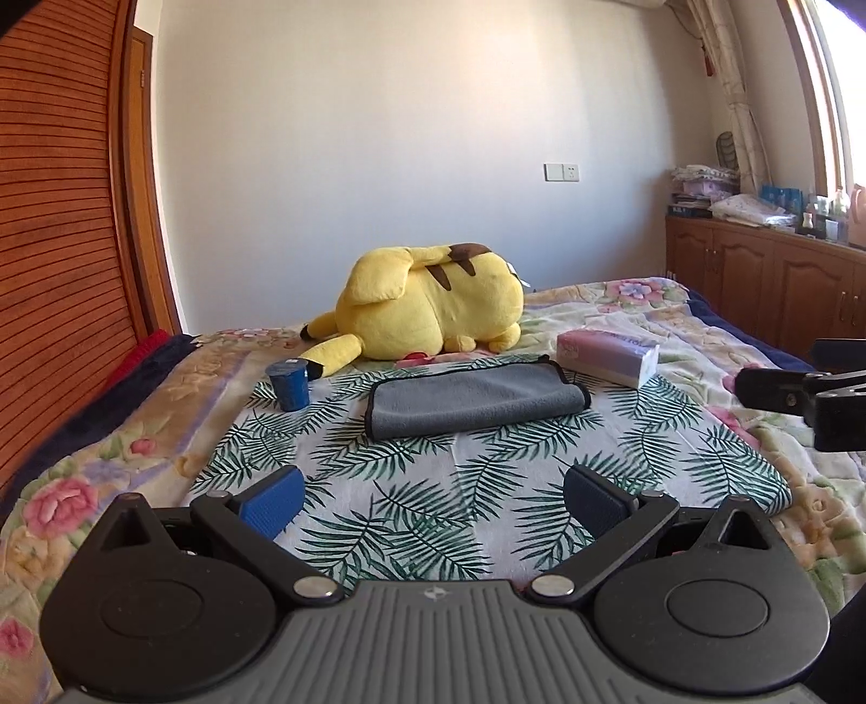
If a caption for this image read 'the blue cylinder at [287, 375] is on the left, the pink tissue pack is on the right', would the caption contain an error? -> no
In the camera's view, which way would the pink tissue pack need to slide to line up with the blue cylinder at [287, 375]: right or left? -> left
